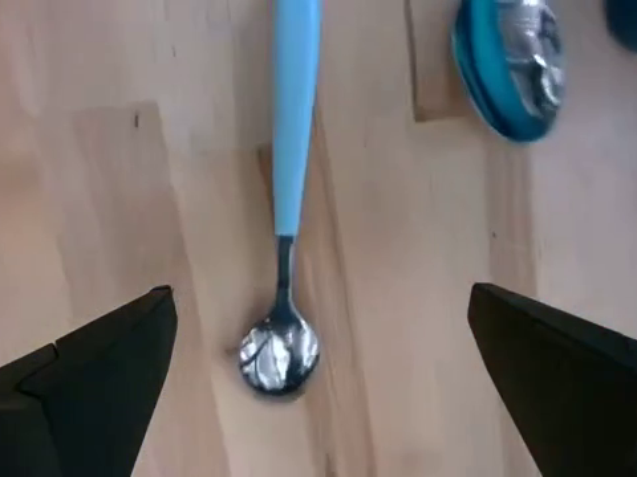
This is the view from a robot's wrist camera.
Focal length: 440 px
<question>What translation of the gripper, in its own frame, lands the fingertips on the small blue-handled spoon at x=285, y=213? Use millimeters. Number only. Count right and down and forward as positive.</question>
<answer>-13, -9, 50</answer>
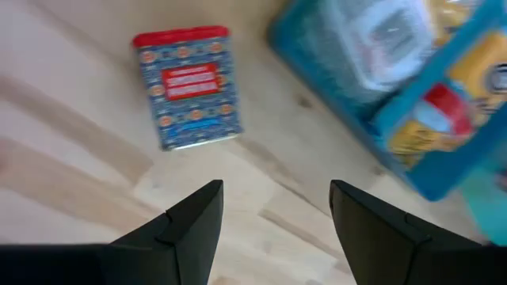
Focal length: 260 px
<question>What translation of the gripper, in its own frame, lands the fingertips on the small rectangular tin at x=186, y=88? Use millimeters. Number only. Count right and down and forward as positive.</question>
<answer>-59, -31, 86</answer>
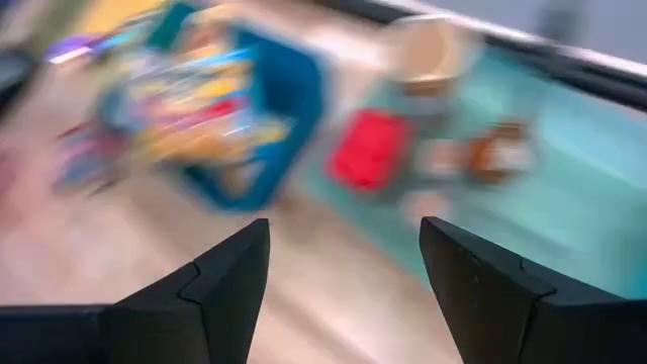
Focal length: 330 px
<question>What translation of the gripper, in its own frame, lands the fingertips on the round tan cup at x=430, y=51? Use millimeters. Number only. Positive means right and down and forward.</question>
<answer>68, -59, 162</answer>
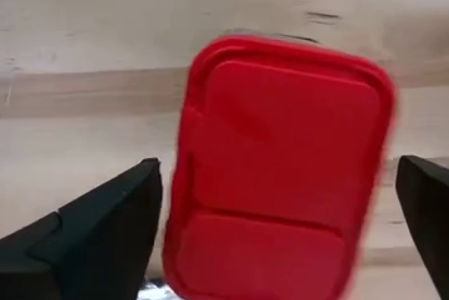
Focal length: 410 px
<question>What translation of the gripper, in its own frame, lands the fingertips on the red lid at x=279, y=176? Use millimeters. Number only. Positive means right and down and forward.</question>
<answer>-4, -9, -14</answer>
